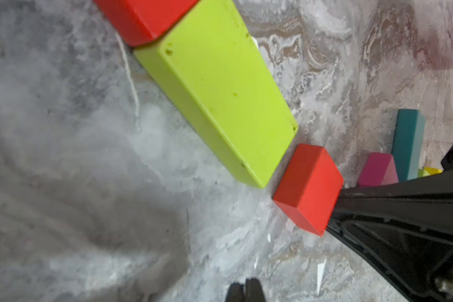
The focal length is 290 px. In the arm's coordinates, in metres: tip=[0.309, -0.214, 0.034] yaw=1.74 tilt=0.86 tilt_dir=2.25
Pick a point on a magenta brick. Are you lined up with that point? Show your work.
Magenta brick: at (377, 169)
Going straight down, the gripper lands at: (209, 269)
Error right in the picture ≈ 0.134 m
Error up in the picture ≈ 0.016 m
Picture right, in the arm's axes = (cos(yaw), sin(yaw)) = (cos(1.74), sin(1.74)) = (-0.168, 0.986)
Picture up, in the arm's axes = (-sin(yaw), cos(yaw)) = (-0.986, -0.168)
Move = error right · picture right + error up · picture up = 0.134 · (-0.168, 0.986) + 0.016 · (-0.986, -0.168) = (-0.038, 0.129) m
Goal = tip + move = (0.309, -0.214) + (-0.038, 0.129) = (0.271, -0.085) m
Length of the move = √((-0.038)² + 0.129²) = 0.134 m
Lined up (within 0.02 m)? 0.134 ≥ 0.02, so no
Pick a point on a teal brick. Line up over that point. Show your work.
Teal brick: at (407, 146)
Going straight down, the gripper lands at: (209, 269)
Error right in the picture ≈ 0.187 m
Error up in the picture ≈ 0.025 m
Picture right, in the arm's axes = (cos(yaw), sin(yaw)) = (cos(1.74), sin(1.74)) = (-0.168, 0.986)
Picture up, in the arm's axes = (-sin(yaw), cos(yaw)) = (-0.986, -0.168)
Move = error right · picture right + error up · picture up = 0.187 · (-0.168, 0.986) + 0.025 · (-0.986, -0.168) = (-0.056, 0.180) m
Goal = tip + move = (0.309, -0.214) + (-0.056, 0.180) = (0.253, -0.034) m
Length of the move = √((-0.056)² + 0.180²) = 0.189 m
Lined up to begin with (within 0.02 m)? 0.189 ≥ 0.02, so no
